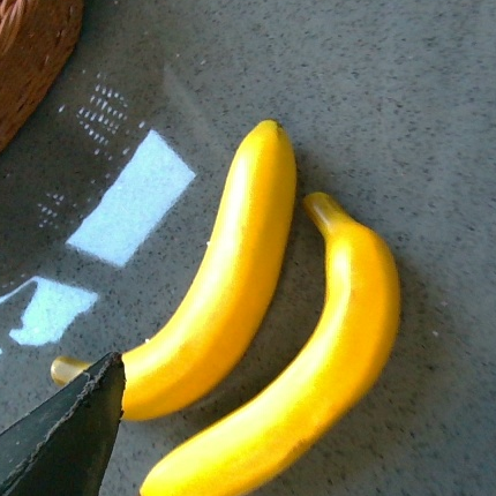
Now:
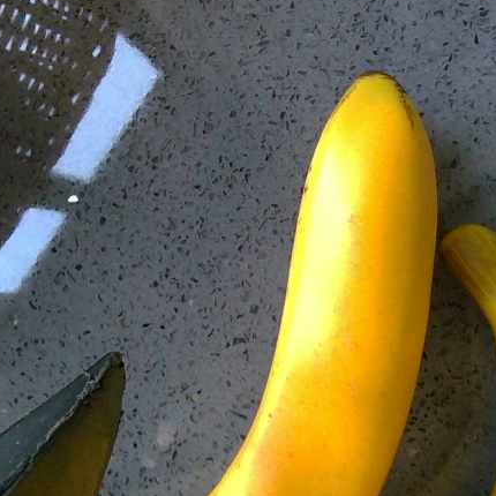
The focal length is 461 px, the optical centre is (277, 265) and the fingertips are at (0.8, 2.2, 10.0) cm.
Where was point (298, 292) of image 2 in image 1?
[220, 231]
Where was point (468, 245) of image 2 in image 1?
[314, 201]
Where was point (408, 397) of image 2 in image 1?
[275, 275]
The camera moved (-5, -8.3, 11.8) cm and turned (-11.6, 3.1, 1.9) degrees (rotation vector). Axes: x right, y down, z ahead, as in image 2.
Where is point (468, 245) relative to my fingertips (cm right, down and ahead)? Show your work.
Same point in image 1: (314, 201)
Lens distortion: small
Corrected for the turn = (314, 201) rotated by (11.6, -3.1, -1.9) degrees = (286, 101)
Parallax in x = 286 - 468 = -182 px
Pixels from centre = 286 - 277 = 9 px
Depth = (focal length * move right - pixels from centre * move ahead) / parallax = (461 * (-5) - 9 * 11.8) / (-182) = (-2305 - 106.2) / (-182) = -2411.2 / (-182) = 13.2 cm
Right of the camera = (x - centre x) * depth / focal length = (468 - 277) * 13.2 / 461 = 5.5 cm
Down from the camera = (y - centre y) * depth / focal length = (245 - 265) * 13.2 / 461 = -0.6 cm
Offset = (right, down, depth) - fingertips = (5.5, -0.6, 13.2) - (0.8, 2.2, 10.0) = (4.7, -2.8, 3.2) cm
Would closing now pinch that exact spot? no
